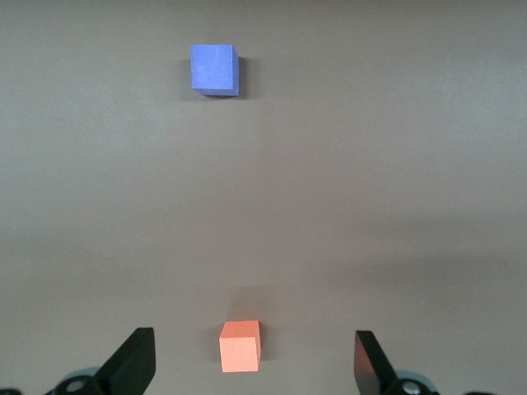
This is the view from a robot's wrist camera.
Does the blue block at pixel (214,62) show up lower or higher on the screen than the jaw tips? higher
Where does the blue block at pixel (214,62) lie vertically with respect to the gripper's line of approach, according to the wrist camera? up 23.3 centimetres
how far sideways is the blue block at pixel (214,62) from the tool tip left 7.9 centimetres
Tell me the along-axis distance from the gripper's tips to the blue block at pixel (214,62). approximately 34.2 centimetres
